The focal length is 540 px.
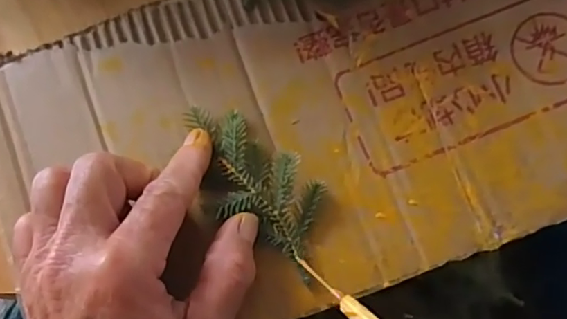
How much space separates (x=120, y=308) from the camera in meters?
0.193

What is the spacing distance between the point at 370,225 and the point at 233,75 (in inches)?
3.88

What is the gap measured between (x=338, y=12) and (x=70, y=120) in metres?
0.142

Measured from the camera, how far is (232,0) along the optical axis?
284 mm

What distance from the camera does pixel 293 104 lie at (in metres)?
0.267

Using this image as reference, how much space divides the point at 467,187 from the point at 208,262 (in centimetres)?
12.5

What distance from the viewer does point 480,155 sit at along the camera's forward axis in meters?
0.260

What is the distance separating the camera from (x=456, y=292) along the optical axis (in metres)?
0.370

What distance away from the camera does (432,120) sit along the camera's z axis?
0.265m

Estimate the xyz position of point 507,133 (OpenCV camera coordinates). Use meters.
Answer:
(0.105, -0.011, 0.263)

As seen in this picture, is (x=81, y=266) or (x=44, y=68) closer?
(x=81, y=266)

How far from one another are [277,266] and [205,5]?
0.445 feet

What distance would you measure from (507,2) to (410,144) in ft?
0.279

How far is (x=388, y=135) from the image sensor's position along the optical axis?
10.42 inches

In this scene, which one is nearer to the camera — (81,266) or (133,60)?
(81,266)

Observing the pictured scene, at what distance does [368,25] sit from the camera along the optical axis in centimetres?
27.8

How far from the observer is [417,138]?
0.864 ft

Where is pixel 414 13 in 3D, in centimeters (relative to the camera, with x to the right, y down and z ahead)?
(6.3, -6.9, 27.9)

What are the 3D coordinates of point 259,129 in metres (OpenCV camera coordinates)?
(-0.012, -0.013, 0.265)

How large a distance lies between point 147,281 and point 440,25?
0.608 feet

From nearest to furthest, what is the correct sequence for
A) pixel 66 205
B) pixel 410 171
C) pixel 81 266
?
pixel 81 266
pixel 66 205
pixel 410 171

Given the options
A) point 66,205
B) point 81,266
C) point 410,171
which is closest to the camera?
point 81,266
